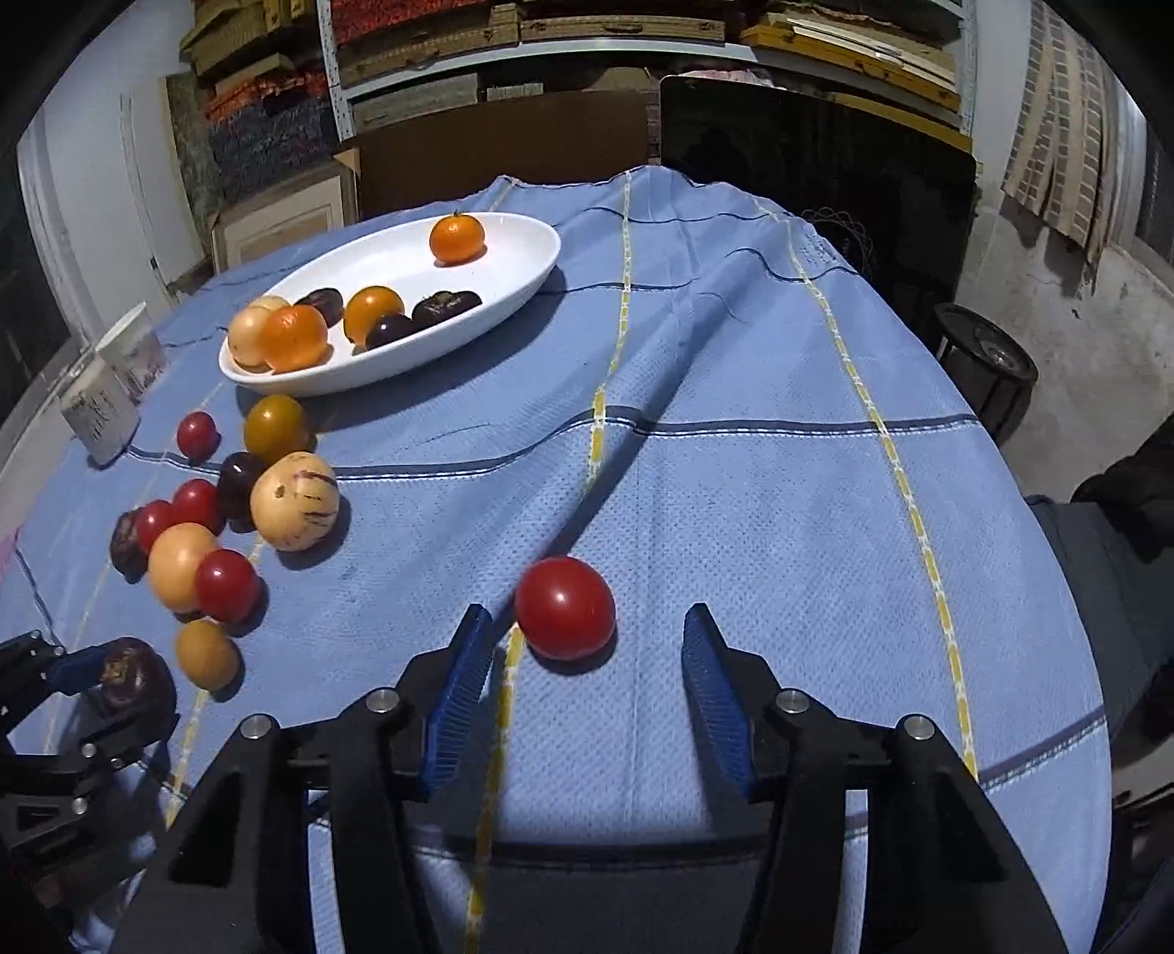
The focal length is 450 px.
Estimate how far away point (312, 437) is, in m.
0.208
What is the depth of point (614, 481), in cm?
17.6
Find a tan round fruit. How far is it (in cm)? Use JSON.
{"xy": [295, 494], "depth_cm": 14.6}
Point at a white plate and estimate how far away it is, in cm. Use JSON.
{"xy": [523, 246], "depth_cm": 30.4}
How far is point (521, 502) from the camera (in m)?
0.164
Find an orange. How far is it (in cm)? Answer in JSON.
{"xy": [291, 339], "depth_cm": 21.2}
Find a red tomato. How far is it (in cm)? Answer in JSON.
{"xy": [564, 604], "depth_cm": 12.0}
